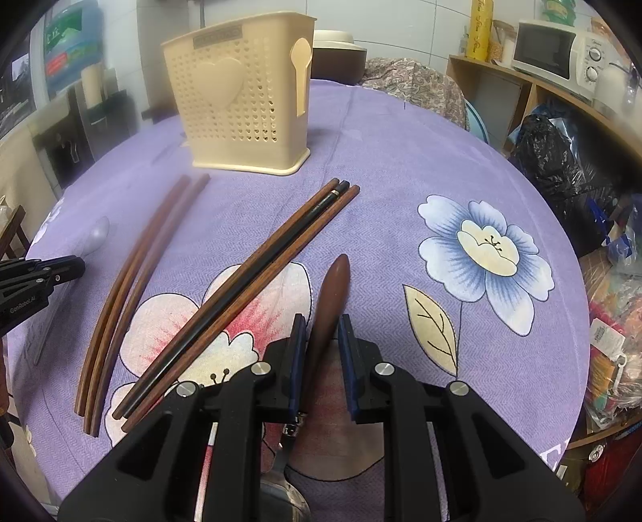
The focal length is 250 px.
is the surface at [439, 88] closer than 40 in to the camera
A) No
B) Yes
B
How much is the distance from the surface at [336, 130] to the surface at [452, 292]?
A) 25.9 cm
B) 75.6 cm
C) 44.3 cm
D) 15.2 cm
A
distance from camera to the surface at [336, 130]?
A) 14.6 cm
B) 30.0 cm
B
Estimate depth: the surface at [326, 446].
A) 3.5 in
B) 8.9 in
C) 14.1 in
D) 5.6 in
A
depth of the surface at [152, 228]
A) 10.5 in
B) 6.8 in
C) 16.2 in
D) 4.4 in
B
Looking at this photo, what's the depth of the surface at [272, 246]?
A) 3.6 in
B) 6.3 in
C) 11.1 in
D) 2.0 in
B
